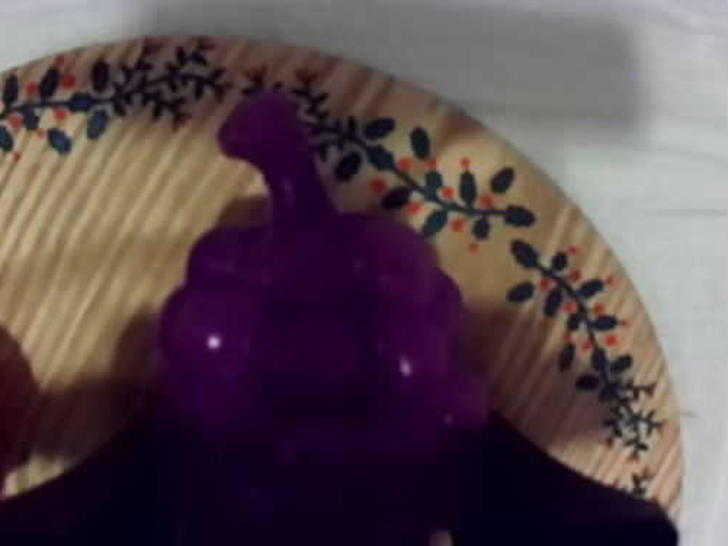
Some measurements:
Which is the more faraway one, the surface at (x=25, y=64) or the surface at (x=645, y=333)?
The surface at (x=645, y=333)

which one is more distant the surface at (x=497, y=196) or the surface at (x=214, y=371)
The surface at (x=497, y=196)

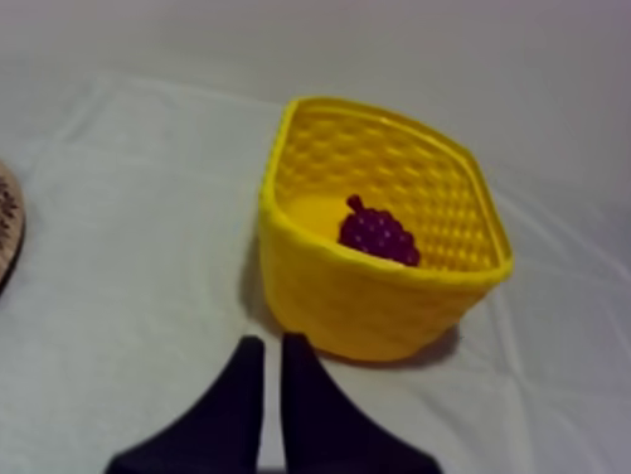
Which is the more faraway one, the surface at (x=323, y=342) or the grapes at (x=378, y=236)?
The grapes at (x=378, y=236)

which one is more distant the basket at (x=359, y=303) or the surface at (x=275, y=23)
The surface at (x=275, y=23)

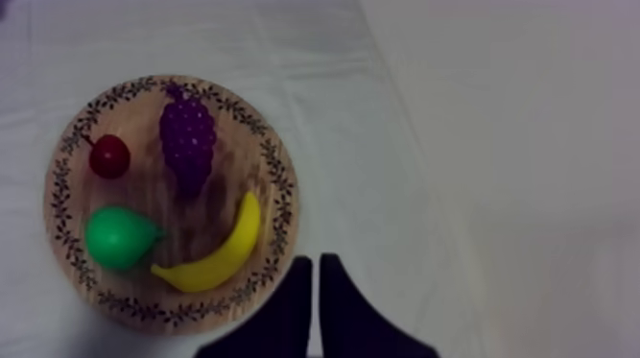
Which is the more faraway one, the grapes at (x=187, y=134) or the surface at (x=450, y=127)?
The surface at (x=450, y=127)

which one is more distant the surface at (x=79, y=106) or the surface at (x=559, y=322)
The surface at (x=559, y=322)

